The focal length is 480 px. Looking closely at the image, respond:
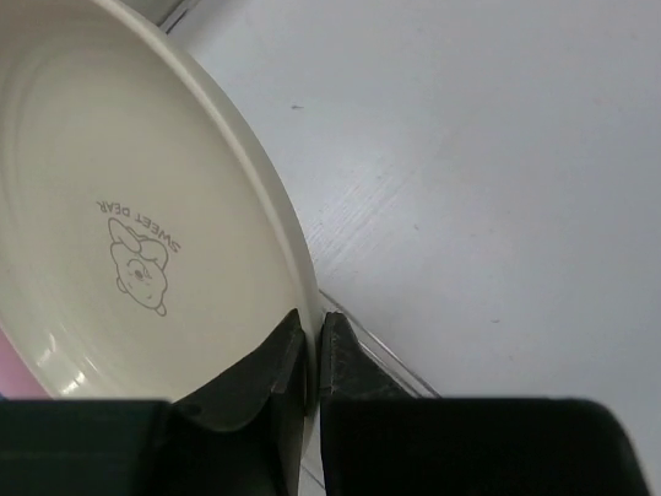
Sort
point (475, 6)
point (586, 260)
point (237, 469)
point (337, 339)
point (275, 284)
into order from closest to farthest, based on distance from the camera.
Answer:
1. point (237, 469)
2. point (337, 339)
3. point (275, 284)
4. point (586, 260)
5. point (475, 6)

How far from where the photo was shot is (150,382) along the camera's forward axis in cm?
21.3

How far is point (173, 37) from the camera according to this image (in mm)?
540

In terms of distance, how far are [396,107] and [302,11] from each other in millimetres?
151

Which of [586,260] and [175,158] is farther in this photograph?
[586,260]

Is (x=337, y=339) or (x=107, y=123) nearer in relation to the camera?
(x=337, y=339)

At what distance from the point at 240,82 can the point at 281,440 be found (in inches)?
19.04

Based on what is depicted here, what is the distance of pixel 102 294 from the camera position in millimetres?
212

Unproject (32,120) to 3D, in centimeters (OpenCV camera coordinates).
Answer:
(-11.7, -5.0, 19.0)

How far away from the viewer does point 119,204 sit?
18.4 cm

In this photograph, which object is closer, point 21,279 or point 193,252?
point 193,252

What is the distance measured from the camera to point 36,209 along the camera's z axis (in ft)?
0.689

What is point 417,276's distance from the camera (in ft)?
1.531

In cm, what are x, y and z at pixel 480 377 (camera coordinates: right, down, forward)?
(14.0, 12.1, 44.4)

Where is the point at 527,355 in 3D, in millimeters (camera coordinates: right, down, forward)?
(185, 100, 443)

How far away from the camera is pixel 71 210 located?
0.657 feet

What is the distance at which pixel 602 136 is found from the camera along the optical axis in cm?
47.1

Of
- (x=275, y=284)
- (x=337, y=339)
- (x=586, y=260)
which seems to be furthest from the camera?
(x=586, y=260)

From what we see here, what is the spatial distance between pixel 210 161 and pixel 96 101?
5.2cm

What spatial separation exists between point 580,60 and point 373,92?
0.210 meters

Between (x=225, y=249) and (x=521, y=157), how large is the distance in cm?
39.4

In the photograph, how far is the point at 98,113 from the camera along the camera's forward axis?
0.565ft

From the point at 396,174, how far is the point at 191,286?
1.117ft
